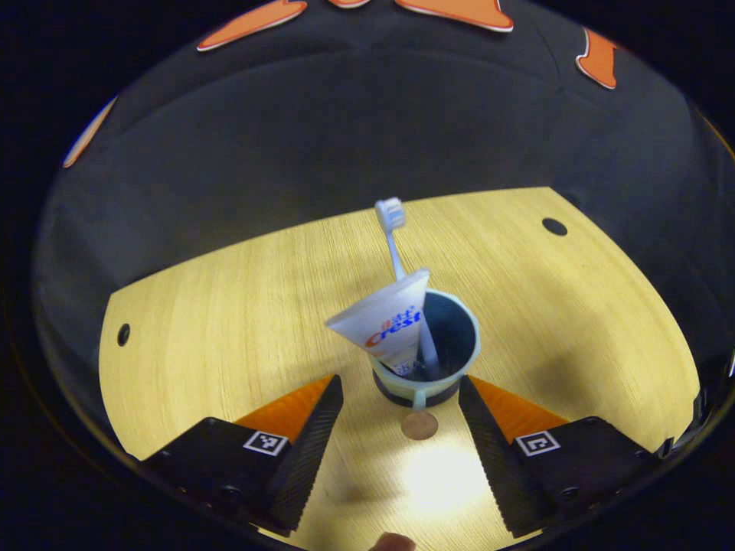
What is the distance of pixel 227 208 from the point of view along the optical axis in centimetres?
34.8

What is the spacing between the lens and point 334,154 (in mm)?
319

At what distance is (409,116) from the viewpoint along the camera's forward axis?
0.917ft

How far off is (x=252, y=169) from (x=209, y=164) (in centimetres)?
7.3

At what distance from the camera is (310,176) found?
0.34 m

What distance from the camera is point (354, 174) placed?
0.36 meters

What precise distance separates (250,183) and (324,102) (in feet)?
0.57

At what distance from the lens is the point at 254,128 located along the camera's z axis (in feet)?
0.80

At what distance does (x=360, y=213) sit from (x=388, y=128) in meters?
0.19

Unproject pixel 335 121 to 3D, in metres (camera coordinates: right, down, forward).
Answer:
(-0.052, -0.241, 0.270)

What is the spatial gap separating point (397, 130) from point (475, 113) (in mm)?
137

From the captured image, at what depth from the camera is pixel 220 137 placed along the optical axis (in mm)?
233

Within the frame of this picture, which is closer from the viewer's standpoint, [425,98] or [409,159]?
[425,98]

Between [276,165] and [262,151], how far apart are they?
1.42 inches

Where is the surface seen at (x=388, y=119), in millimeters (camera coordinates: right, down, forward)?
(22, -255, 280)

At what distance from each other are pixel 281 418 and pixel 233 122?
36.1 centimetres

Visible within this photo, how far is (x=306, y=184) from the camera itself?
0.36m

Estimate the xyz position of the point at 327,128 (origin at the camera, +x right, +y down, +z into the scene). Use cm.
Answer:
(-6.3, -23.3, 27.7)

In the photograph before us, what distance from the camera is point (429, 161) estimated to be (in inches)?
14.35
